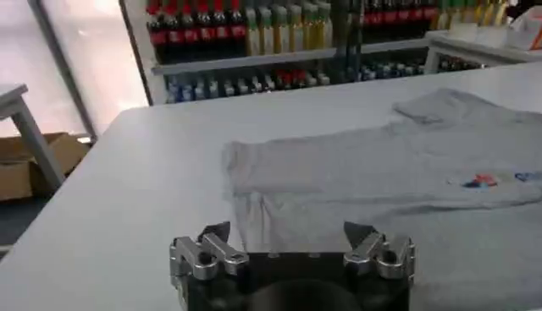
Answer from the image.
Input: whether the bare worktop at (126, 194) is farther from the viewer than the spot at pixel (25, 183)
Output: no
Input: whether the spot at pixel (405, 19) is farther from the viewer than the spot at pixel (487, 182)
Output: yes
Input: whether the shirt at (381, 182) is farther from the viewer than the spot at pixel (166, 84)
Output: no
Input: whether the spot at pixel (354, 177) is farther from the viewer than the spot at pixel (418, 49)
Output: no
